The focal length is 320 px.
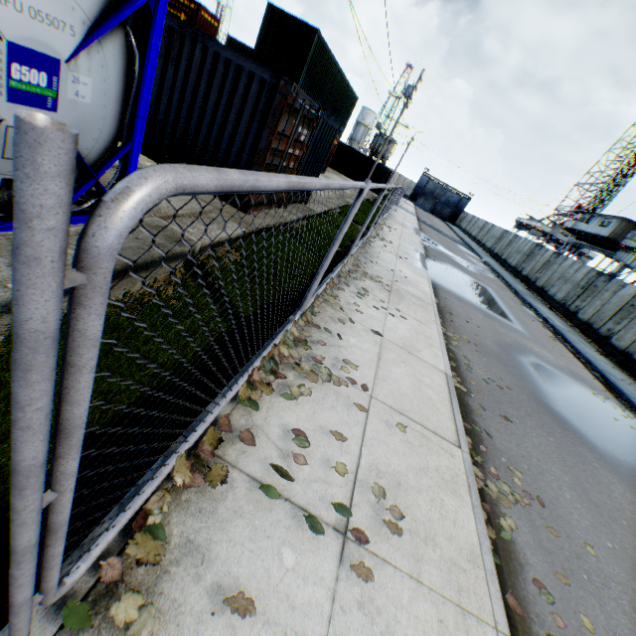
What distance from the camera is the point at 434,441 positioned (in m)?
4.00

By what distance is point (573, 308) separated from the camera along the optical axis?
2036 cm

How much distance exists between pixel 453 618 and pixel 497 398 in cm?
484

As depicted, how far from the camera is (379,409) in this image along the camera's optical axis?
158 inches

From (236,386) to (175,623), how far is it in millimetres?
1630

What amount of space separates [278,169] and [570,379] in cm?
1107

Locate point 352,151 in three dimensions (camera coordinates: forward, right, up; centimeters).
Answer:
(3669, 396, 1920)

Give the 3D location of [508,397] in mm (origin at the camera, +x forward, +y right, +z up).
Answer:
(6691, 4004, -1683)

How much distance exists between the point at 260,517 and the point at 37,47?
4580 millimetres

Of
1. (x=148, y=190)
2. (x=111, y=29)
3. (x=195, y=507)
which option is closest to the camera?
(x=148, y=190)

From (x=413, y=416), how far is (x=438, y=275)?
1143cm

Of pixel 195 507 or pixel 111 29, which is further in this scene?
pixel 111 29

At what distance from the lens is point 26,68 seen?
9.71 ft

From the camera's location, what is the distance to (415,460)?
3.56m

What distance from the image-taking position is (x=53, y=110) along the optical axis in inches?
132

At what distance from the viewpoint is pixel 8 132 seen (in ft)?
10.2

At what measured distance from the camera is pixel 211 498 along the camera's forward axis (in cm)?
228

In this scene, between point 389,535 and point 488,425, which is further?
point 488,425

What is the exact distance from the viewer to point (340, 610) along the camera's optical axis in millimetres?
2082

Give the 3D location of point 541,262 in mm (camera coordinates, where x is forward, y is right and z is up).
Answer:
(27250, 19118, 4726)

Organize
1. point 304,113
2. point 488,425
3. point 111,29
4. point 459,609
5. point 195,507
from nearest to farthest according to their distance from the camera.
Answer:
point 195,507
point 459,609
point 111,29
point 488,425
point 304,113

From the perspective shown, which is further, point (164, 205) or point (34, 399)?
point (164, 205)

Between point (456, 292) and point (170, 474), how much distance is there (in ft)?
42.5
